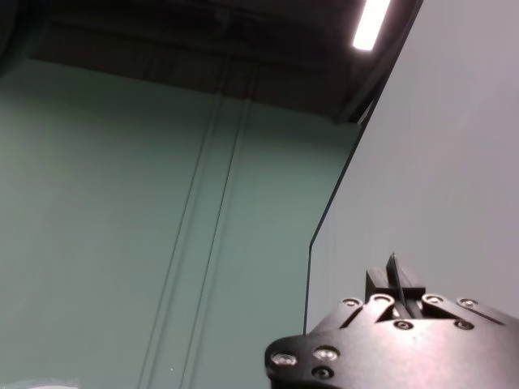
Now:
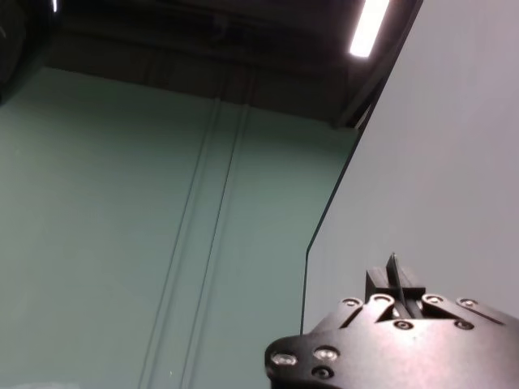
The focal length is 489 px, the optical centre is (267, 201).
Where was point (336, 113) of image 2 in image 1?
[339, 108]
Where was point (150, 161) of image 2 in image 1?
[150, 158]
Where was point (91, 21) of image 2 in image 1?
[90, 16]
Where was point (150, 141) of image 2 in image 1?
[150, 137]
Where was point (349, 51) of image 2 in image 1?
[352, 45]
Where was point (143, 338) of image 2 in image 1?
[143, 337]
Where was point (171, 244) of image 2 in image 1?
[172, 241]
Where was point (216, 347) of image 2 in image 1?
[217, 346]
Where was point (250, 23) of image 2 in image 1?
[251, 17]
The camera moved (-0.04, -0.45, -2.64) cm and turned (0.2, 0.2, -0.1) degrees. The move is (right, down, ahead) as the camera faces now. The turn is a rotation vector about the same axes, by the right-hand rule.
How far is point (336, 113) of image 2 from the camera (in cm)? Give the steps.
Same point in image 1: (339, 108)
Lens distortion: small
Without the rotation = (339, 108) rotated by (-0.2, -0.2, 0.1) degrees = (337, 110)
Disparity in y = 110 − 113 = -3 px, too small to triangulate
Depth ≈ 232.3 cm
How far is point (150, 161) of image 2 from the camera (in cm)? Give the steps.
Same point in image 1: (150, 158)
Lens distortion: small
Without the rotation = (150, 158) rotated by (-0.2, -0.2, 0.1) degrees = (148, 159)
Disparity in x = 148 − 150 = -2 px, too small to triangulate
Depth ≈ 202.4 cm
